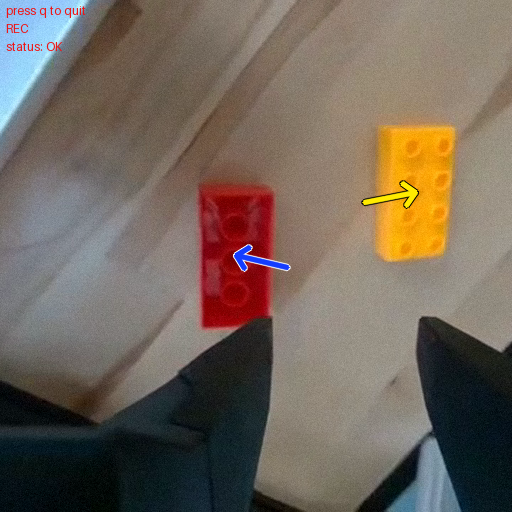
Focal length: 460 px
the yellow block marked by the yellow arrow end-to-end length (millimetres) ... 65
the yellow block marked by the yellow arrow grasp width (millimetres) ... 37
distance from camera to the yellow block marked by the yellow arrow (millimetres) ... 226
